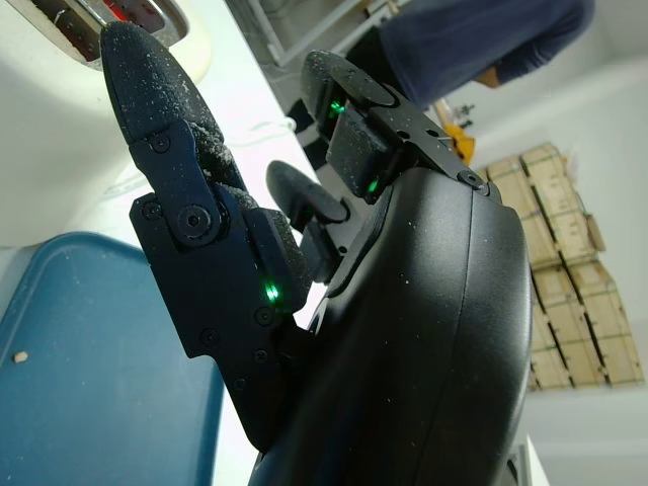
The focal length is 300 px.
Question: the depth at the point at <502, 98>, in inches?
Answer: 127.2

Question: how far between the point at <77, 132> and the point at <106, 249>
(Unit: inches)
Answer: 6.1

Question: distance camera the crumb at pixel <17, 356>
(Unit: inches)
Answer: 7.2

Question: Tell me: the point at <106, 249> or the point at <495, 119>, which is nearer the camera?
Answer: point at <106, 249>

Question: How far does the camera sit from the point at <77, 132>, in inches?
Answer: 4.7

Question: How far does the camera sit from the point at <210, 396>, in inches?
Answer: 10.8

Question: Give the 3D distance separating the crumb at pixel <17, 356> and the point at <495, 119>. (Unit: inches)
Answer: 156.3

